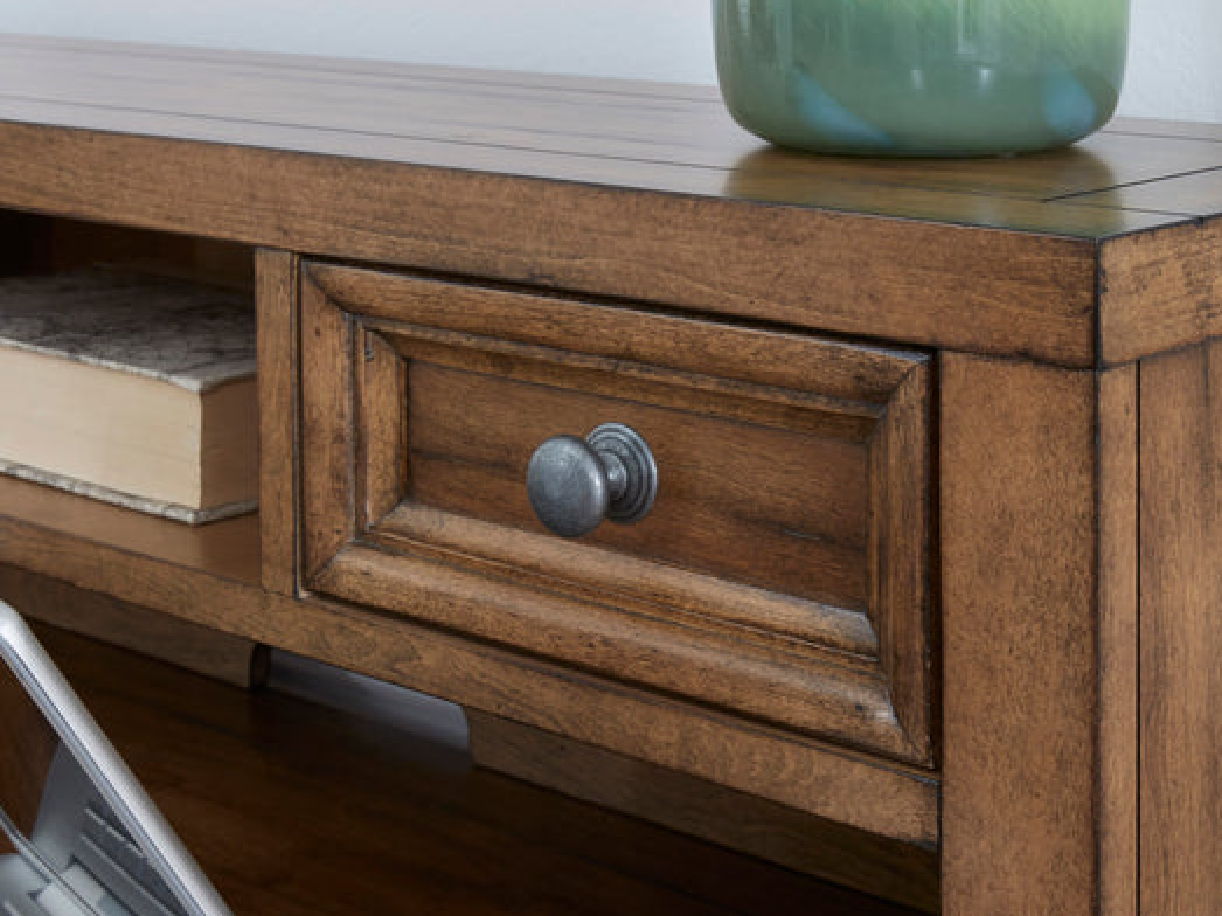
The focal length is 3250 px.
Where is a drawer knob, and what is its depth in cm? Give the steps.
Location: (592, 480)
Edge pixels: (529, 496), (653, 463)
Size in pixels = sqrt((653 - 529)**2 + (496 - 463)**2) = 128 px
Physical size ~ 3.5 cm
Distance from the camera = focal length * physical size / size in pixels = 3250 * 3.5 / 128 = 88.9 cm
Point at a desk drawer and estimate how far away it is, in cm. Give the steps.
Location: (718, 526)
Edge pixels: (302, 386), (928, 597)
Size in pixels = sqrt((928 - 302)**2 + (597 - 386)**2) = 661 px
Physical size ~ 18.3 cm
Distance from the camera = focal length * physical size / size in pixels = 3250 * 18.3 / 661 = 90.0 cm
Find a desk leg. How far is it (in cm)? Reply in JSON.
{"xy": [1033, 891], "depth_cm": 82.9}
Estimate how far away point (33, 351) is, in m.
1.14
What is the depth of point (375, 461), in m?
0.97
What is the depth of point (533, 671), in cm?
94.2
